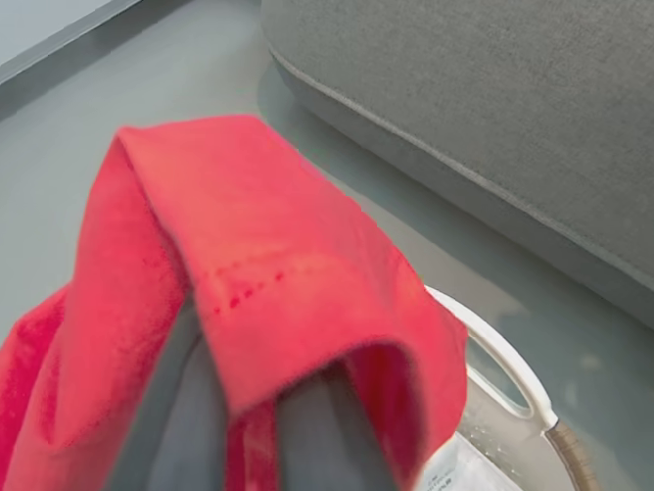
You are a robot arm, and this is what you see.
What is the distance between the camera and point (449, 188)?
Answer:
44.8cm
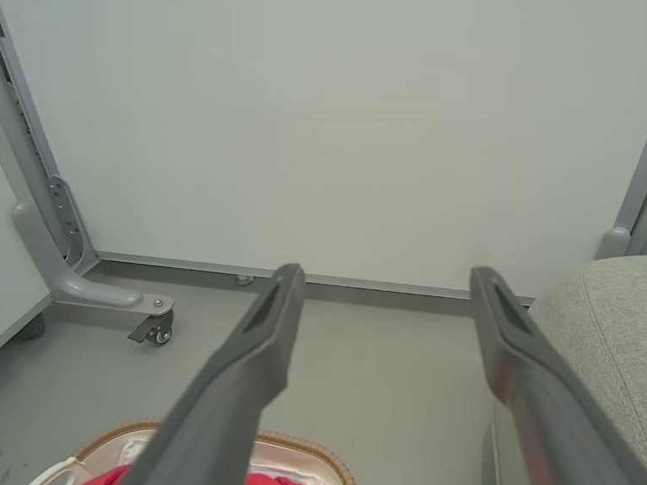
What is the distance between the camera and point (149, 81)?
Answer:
66.4cm
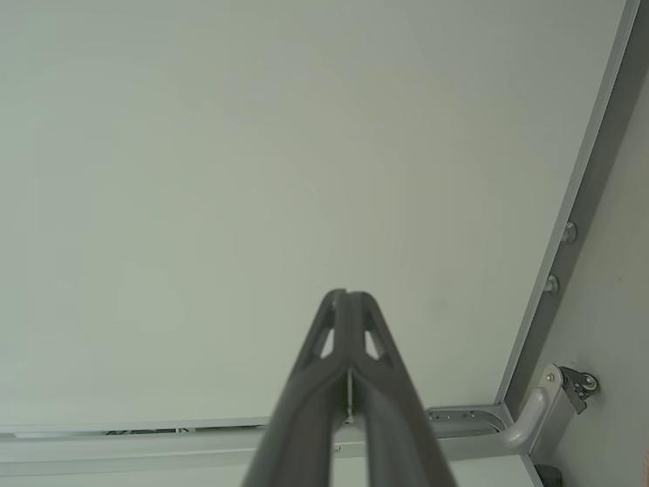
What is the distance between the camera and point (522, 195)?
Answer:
66.4cm
